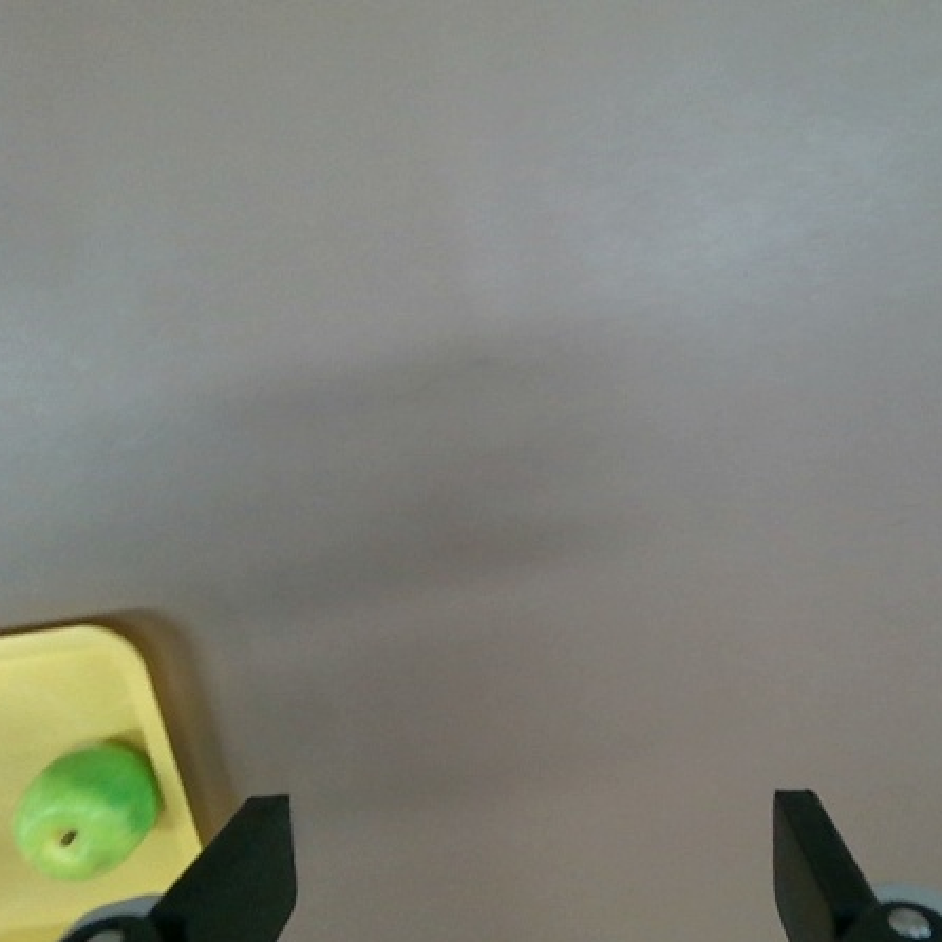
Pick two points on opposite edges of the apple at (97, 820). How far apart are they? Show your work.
Physical size: about 7.6 cm
Edge pixels: (46, 769), (130, 853)
Size in the image = sqrt((130 - 46)^2 + (853 - 769)^2) = 119 px
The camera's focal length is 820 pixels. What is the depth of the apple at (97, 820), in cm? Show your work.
Depth = focal length * physical size / size in the image = 820 * 7.6 / 119 = 52.4 cm
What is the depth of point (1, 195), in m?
0.485
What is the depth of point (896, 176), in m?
0.479
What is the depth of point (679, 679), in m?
0.562
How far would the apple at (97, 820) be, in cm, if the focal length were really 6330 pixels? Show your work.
Depth = focal length * physical size / size in the image = 6330 * 7.6 / 119 = 404.3 cm
